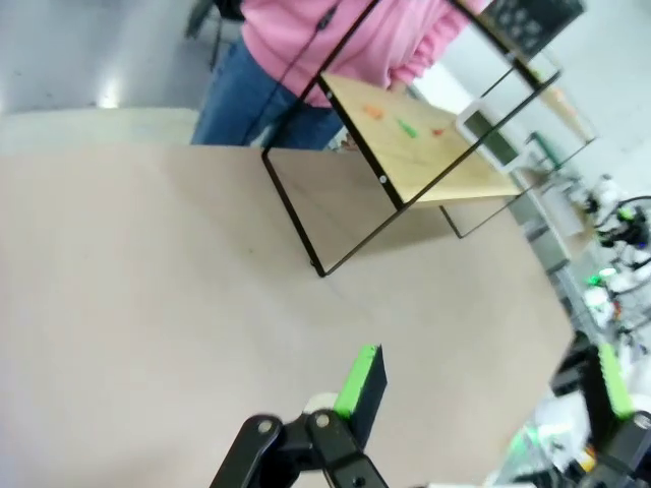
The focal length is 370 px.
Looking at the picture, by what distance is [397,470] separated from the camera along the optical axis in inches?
15.41

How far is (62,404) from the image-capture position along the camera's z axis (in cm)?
21.5

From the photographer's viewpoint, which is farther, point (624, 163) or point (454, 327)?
point (624, 163)

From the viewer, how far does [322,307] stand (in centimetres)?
47.4

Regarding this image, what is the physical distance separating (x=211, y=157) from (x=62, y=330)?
32.0 centimetres

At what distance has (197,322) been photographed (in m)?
0.343

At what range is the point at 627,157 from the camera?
179.1 cm

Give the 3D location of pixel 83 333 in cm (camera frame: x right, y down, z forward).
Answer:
(-21.0, 6.0, 25.7)

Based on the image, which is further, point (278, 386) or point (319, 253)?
point (319, 253)

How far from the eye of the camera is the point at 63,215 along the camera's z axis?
0.291m

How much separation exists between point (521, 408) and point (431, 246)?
39.1 cm

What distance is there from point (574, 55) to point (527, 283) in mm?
2245

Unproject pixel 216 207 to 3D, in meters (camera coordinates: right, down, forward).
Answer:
(-0.146, -0.068, 0.440)

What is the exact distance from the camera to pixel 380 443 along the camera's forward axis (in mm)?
398

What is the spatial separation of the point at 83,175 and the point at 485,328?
0.733 meters

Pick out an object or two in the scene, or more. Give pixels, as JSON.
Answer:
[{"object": "shelf", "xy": [448, 174]}]

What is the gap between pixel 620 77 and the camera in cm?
173.4

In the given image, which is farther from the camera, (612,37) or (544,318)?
(612,37)
